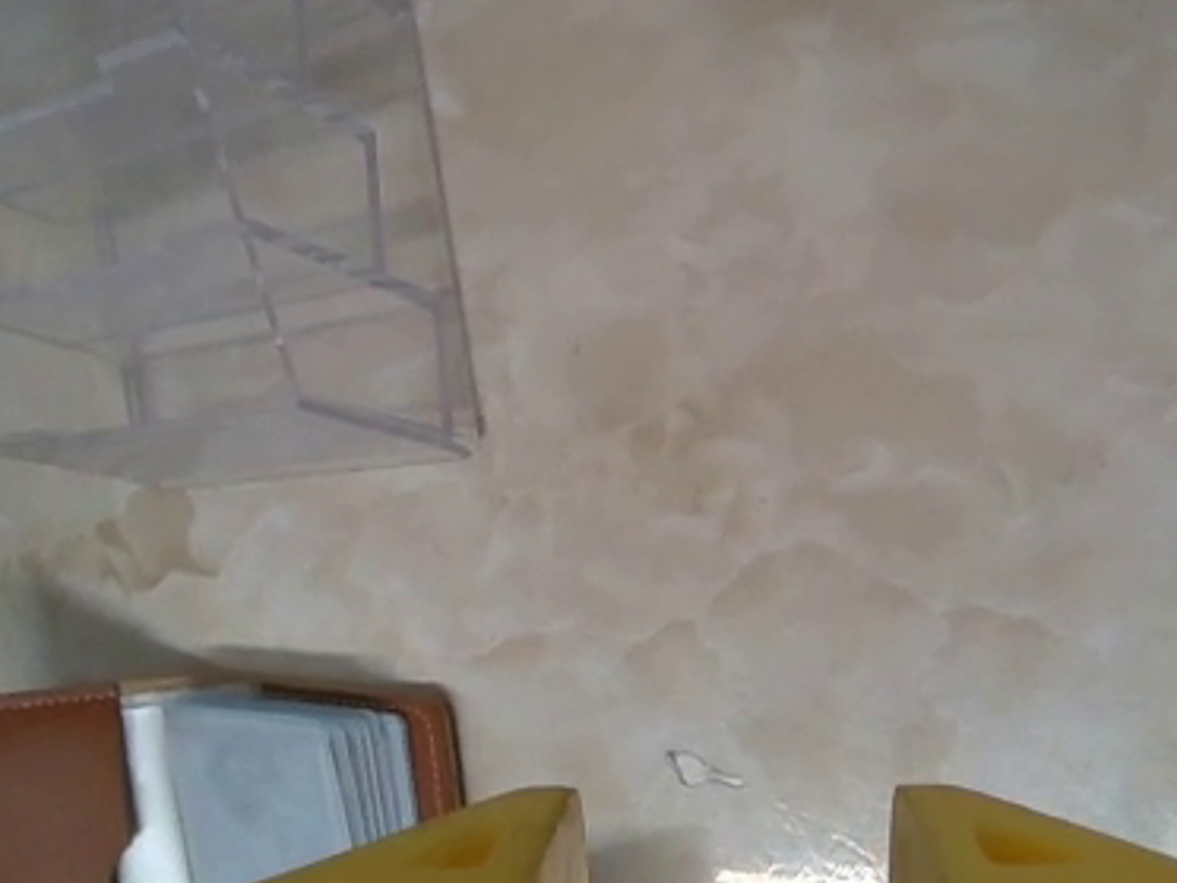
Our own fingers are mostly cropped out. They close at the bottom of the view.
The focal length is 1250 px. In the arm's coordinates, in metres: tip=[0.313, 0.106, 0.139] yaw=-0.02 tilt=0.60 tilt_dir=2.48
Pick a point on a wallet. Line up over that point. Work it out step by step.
Wallet: pixel (11, 795)
Spot straight below the gripper: (1104, 512)
Gap right in the picture ≈ -0.256 m
Gap up in the picture ≈ -0.091 m
Picture right, in the arm's axes = (cos(yaw), sin(yaw)) = (cos(-0.02), sin(-0.02)) = (1.000, -0.020)
Picture up, in the arm's axes = (-sin(yaw), cos(yaw)) = (0.020, 1.000)
Move = gap right * picture right + gap up * picture up = -0.256 * (1.000, -0.020) + (-0.091) * (0.020, 1.000) = (-0.258, -0.086) m
Goal = tip + move = (0.313, 0.106) + (-0.258, -0.086) = (0.055, 0.020) m
Distance to move = sqrt((-0.258)^2 + (-0.086)^2) = 0.272 m
Lined up to begin with (within 0.02 m)? 0.272 >= 0.02, so no
